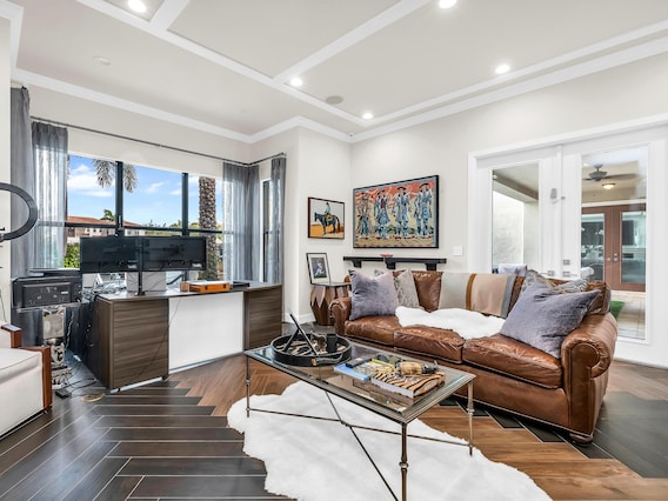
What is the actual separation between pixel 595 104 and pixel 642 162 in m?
0.71

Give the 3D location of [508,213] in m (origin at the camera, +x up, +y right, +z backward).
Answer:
(0.44, 2.06, -4.07)

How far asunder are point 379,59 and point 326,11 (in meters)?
0.87

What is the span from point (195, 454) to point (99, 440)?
2.03 feet

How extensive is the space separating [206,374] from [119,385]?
669 mm

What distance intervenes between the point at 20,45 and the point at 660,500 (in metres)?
5.45

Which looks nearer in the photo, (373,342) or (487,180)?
(373,342)

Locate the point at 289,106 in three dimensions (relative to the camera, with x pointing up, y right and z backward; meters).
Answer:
(1.92, -0.60, -4.44)

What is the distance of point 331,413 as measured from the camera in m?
2.24

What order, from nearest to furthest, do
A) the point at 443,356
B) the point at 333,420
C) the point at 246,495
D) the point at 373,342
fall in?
the point at 246,495 → the point at 333,420 → the point at 443,356 → the point at 373,342

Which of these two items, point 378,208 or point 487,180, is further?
point 378,208

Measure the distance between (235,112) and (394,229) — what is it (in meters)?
2.78

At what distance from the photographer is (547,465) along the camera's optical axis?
5.82 feet

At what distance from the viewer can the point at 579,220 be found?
3586 mm

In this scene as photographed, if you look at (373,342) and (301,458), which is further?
(373,342)

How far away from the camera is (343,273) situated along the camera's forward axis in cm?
546

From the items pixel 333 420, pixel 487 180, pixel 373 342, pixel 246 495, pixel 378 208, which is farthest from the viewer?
pixel 378 208

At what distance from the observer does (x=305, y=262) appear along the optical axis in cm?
493

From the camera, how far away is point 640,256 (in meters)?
3.35

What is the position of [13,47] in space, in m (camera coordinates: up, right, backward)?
(1.87, -2.95, -2.94)

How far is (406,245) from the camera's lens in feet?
15.6

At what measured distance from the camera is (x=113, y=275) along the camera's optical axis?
3594 millimetres

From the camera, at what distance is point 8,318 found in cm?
256
